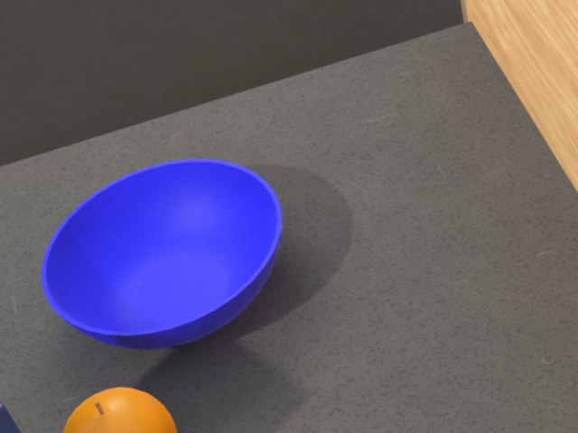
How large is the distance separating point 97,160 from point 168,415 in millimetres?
326

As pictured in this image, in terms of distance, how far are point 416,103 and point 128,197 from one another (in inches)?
9.35

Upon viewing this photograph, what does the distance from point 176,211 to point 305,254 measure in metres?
0.103

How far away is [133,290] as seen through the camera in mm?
816

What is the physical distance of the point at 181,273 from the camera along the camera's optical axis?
81.9 cm

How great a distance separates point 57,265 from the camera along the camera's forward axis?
79.5 cm

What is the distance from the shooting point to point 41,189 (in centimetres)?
93.6

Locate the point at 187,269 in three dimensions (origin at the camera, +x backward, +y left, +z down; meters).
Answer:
(-0.821, 0.072, 0.037)

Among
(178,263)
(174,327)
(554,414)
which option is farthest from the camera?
(178,263)

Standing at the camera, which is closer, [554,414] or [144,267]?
[554,414]

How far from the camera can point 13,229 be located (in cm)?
90.7

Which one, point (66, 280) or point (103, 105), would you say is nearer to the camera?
point (66, 280)

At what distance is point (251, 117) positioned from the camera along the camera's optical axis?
94.3 centimetres

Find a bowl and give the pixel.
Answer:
(164, 253)

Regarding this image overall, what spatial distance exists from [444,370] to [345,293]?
0.097 metres

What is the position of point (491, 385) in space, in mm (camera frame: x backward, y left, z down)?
(-690, -120, 100)

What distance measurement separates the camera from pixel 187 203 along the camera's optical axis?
2.758 ft

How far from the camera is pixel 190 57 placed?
107.9 centimetres
